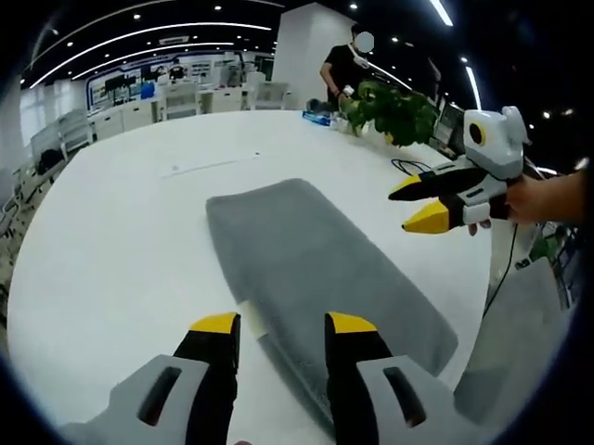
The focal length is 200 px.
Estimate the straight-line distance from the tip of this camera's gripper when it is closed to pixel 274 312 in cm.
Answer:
6.9

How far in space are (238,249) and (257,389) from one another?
16.1 cm

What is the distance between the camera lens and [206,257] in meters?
0.220

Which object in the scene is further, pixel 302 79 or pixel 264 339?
pixel 302 79

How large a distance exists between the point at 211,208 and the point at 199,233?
0.046 meters

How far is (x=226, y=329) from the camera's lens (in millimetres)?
79

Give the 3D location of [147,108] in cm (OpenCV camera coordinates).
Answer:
(-169.2, -137.6, 152.6)

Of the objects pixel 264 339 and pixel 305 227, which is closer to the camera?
pixel 264 339

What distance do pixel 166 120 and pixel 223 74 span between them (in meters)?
1.379

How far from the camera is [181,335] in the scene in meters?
0.146

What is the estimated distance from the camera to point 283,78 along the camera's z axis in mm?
2806

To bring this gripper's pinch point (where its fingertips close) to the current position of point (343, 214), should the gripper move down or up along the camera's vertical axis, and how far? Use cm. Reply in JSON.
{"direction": "up", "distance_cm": 6.9}

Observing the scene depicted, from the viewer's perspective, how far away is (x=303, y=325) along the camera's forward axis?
0.569 feet

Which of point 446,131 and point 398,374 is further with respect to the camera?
point 446,131

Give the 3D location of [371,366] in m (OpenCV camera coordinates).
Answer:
(0.030, 0.052, 0.055)

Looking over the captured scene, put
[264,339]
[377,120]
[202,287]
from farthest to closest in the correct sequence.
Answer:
[377,120]
[202,287]
[264,339]

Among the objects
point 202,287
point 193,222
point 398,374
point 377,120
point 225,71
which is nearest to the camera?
point 398,374

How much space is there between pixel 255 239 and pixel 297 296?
3.60 inches

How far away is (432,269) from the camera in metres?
0.260

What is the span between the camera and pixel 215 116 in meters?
0.756

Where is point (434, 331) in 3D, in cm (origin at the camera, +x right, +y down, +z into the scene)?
(18.0, 13.2, 17.2)

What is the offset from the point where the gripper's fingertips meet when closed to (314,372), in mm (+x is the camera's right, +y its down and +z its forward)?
(22, 77, 12)

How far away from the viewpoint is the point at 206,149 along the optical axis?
1.482 feet

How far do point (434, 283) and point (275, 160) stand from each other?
412 millimetres

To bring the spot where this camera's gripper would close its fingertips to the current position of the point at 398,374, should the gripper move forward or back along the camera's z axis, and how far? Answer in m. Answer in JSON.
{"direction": "back", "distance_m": 0.075}

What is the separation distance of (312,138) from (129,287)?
0.655 meters

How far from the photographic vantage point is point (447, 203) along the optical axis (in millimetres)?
148
